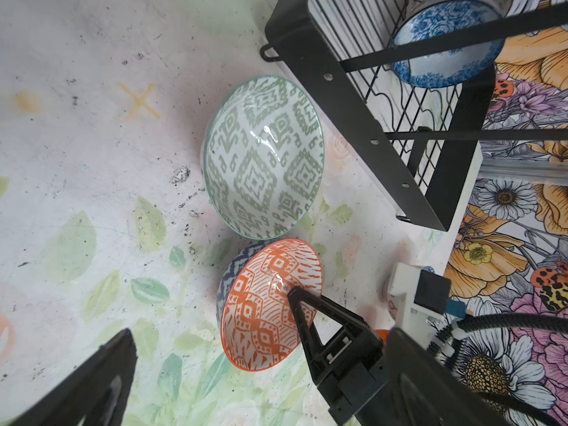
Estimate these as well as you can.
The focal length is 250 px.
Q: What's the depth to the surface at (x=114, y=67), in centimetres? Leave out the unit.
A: 16.2
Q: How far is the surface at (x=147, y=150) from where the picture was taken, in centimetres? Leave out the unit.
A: 18.6
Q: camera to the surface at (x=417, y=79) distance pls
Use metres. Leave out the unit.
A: 0.380
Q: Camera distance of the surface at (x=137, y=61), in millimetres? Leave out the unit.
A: 170
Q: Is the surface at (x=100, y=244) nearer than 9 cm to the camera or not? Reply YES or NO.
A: NO
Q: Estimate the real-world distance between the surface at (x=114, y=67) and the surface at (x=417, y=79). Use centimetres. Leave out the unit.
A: 38.8
